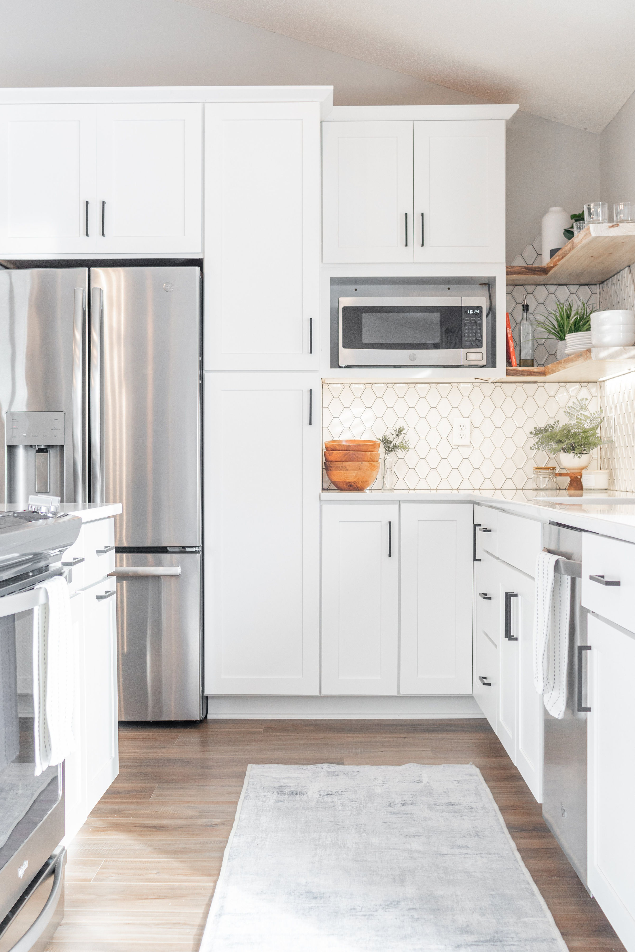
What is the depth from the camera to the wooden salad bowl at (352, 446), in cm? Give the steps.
Edge pixels: (324, 444), (380, 446)
Real size across the view ≈ 23.7 cm
Size in the image = √((380 - 324)² + (446 - 444)²) = 56 px
Focal length ≈ 660 px
Depth = focal length · real size / size in the image = 660 · 23.7 / 56 = 279.3 cm
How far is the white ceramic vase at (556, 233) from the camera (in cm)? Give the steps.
Edge pixels: (548, 209), (548, 262)
Real size across the view ≈ 24.2 cm
Size in the image = 262 - 209 = 53 px
Depth = focal length · real size / size in the image = 660 · 24.2 / 53 = 301.4 cm
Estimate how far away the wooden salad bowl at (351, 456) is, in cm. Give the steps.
Edge pixels: (324, 455), (379, 456)
Real size across the view ≈ 23.7 cm
Size in the image = √((379 - 324)² + (456 - 455)²) = 55 px
Depth = focal length · real size / size in the image = 660 · 23.7 / 55 = 284.4 cm
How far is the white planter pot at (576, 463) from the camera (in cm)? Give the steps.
Edge pixels: (556, 459), (590, 460)
Real size across the view ≈ 15.4 cm
Size in the image = √((590 - 556)² + (460 - 459)²) = 34 px
Depth = focal length · real size / size in the image = 660 · 15.4 / 34 = 298.9 cm
